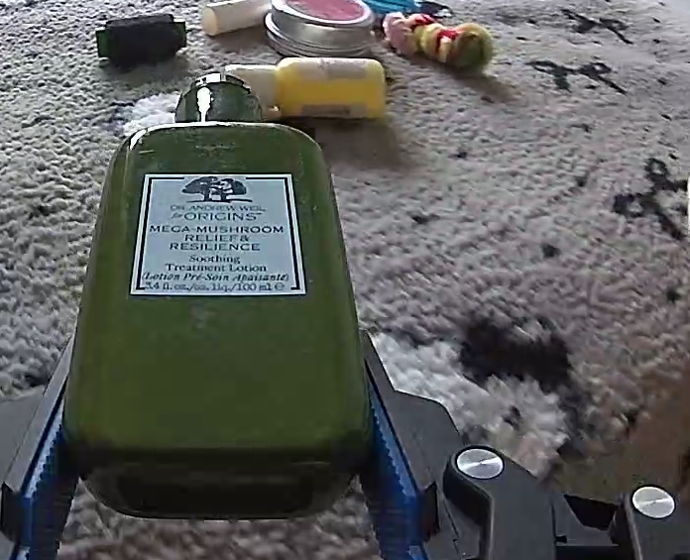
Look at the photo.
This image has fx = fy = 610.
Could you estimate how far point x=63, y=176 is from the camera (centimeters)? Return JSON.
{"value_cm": 24.2}

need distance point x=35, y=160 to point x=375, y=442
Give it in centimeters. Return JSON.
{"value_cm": 22.5}

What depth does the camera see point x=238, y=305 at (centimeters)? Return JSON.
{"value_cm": 9.9}

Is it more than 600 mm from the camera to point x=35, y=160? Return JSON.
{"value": false}

